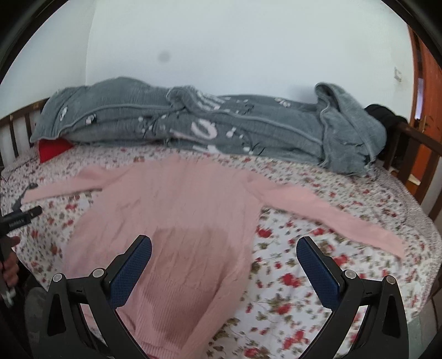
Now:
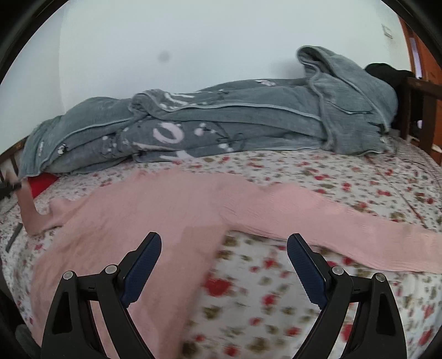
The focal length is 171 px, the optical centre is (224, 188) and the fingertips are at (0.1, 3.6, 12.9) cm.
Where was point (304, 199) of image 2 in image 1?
[305, 196]
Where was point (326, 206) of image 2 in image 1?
[318, 202]
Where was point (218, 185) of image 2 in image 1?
[247, 179]
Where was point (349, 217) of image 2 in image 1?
[332, 211]
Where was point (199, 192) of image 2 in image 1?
[235, 180]
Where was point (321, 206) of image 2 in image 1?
[315, 202]
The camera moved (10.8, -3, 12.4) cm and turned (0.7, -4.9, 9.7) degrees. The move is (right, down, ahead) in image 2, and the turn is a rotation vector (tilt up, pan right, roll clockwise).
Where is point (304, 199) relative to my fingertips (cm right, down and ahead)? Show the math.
Match in image 1: (305, 196)
Lens distortion: too large to triangulate
Depth by eye: about 22.9 cm
Right of the camera: about 11.7 cm
Down from the camera: about 1.7 cm
Offset = (right, down, depth) - fingertips = (11.7, 1.7, 22.9) - (0.1, 3.6, 12.9) = (11.6, -1.9, 10.0) cm
Between the fingers? no
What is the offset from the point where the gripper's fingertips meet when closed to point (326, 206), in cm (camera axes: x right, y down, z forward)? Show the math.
Match in image 1: (318, 202)
Lens distortion: too large to triangulate
Depth by eye: about 22.0 cm
Right of the camera: about 15.2 cm
Down from the camera: about 2.7 cm
Offset = (right, down, depth) - fingertips = (15.2, 2.7, 22.0) - (0.1, 3.6, 12.9) = (15.1, -0.9, 9.1) cm
Between the fingers? no
